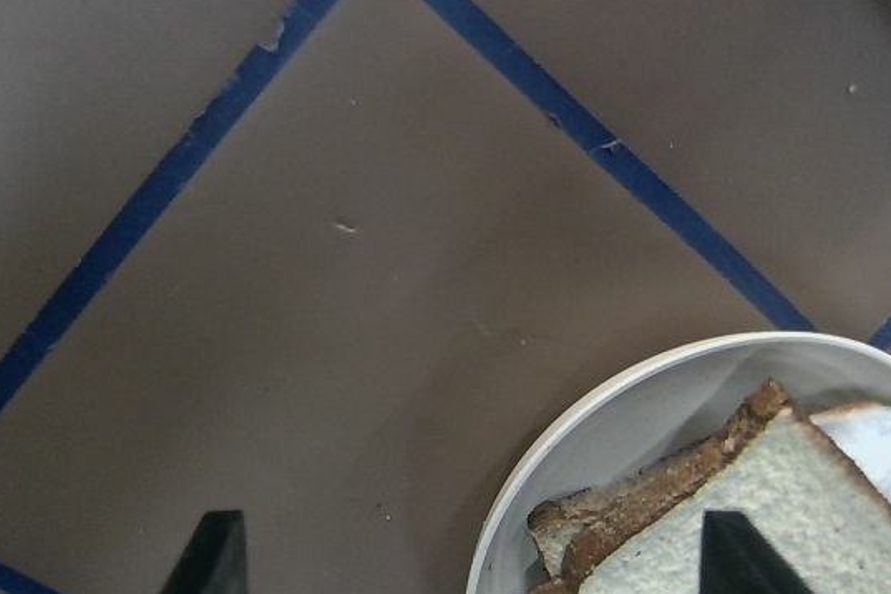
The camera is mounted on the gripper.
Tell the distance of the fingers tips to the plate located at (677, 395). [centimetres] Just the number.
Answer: 14.7
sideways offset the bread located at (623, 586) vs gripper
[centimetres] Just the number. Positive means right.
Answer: +6.0
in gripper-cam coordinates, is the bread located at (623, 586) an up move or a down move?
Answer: down
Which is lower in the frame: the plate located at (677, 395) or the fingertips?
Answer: the fingertips
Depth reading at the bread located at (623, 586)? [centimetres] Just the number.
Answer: 26.2
